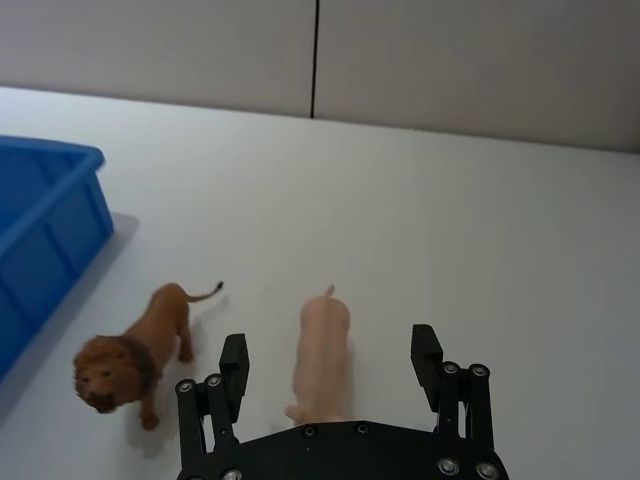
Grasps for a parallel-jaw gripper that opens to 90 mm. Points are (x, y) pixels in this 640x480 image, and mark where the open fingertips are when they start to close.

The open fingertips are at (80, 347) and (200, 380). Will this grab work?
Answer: Yes

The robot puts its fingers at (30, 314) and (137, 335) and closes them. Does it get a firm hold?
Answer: No

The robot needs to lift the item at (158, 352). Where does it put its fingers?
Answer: [[68, 419], [188, 284]]

